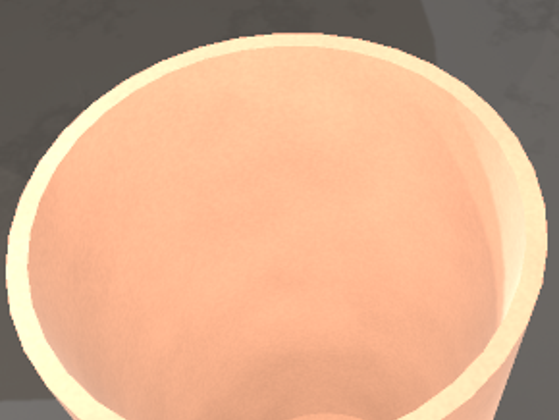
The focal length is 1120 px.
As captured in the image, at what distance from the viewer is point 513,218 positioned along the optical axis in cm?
16.6

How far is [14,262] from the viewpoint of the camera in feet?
0.53

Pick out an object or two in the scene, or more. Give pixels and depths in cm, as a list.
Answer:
- cup (286, 313): 23.5 cm

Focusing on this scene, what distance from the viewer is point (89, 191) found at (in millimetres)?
182

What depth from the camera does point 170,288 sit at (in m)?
0.21

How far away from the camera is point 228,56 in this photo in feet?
0.60

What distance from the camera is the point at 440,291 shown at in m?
0.21

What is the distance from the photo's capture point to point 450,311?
206mm

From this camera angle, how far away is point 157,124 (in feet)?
0.61
